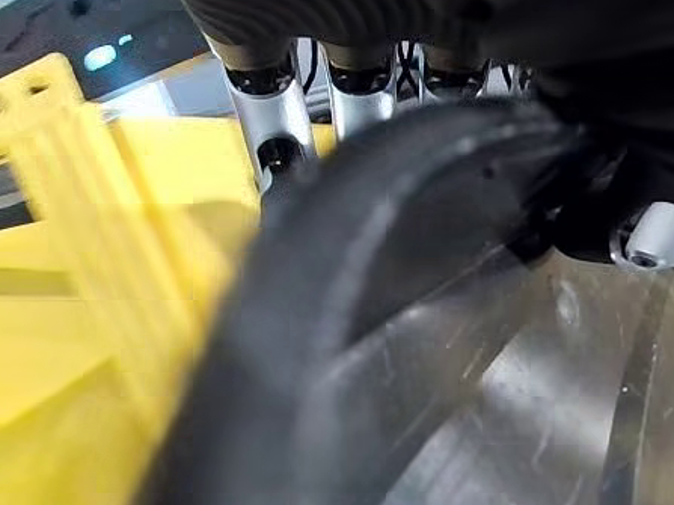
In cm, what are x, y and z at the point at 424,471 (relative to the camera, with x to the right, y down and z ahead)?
(2.4, 6.2, 12.6)

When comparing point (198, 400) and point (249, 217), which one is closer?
point (198, 400)

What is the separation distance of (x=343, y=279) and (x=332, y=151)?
0.036 m

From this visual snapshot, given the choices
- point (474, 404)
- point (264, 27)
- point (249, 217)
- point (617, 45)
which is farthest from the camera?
point (249, 217)

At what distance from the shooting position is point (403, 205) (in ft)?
0.355

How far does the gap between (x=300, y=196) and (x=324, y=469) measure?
0.210 ft

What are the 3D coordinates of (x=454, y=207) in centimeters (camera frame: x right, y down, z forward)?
(3.0, -1.1, 11.8)

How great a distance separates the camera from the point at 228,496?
0.294ft

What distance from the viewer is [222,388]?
0.101 meters

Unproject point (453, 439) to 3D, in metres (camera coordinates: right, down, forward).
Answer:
(0.033, 0.054, 0.128)

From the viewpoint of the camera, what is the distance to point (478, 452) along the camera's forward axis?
0.427 ft

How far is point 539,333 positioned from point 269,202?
0.321ft

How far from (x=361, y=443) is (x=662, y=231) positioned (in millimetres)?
87

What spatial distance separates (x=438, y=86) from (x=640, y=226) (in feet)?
0.221

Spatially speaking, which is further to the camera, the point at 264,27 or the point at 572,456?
the point at 572,456

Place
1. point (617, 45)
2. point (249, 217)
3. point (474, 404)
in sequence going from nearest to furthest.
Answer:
point (617, 45)
point (474, 404)
point (249, 217)

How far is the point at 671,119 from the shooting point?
6.3 cm

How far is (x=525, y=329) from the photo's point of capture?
14.9 centimetres

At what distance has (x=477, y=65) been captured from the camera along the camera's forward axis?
12.9cm

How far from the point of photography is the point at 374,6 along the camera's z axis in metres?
0.073

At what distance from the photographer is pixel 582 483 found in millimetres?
139

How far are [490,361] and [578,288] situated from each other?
1.97 inches
